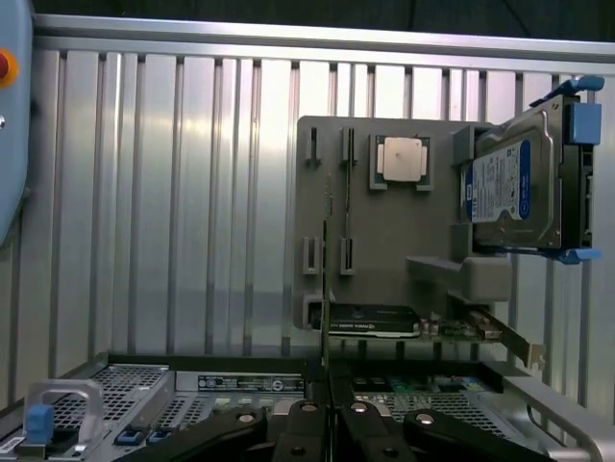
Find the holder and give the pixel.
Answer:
[404,232]

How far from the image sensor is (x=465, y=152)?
0.362 metres

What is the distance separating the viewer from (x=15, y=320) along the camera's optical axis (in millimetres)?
380

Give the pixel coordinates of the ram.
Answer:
(325, 280)

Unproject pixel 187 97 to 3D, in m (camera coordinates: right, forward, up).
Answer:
(-0.123, 0.390, 0.142)

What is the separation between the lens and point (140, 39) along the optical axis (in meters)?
0.395

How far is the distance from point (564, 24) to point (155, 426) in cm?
169.0

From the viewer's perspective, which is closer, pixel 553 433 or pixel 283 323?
pixel 553 433

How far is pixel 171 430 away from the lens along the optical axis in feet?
0.837

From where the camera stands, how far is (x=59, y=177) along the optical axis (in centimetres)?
38.4

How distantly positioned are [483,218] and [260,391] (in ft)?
0.878

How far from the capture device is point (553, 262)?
40.3 centimetres

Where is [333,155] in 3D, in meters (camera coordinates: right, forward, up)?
(0.028, 0.385, 0.081)

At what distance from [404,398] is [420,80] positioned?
31.5cm

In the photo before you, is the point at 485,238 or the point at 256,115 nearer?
the point at 485,238

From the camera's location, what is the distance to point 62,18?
0.384 meters

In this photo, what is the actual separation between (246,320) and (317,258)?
0.100 m

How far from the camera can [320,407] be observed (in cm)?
10.7

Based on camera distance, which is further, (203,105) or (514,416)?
(203,105)
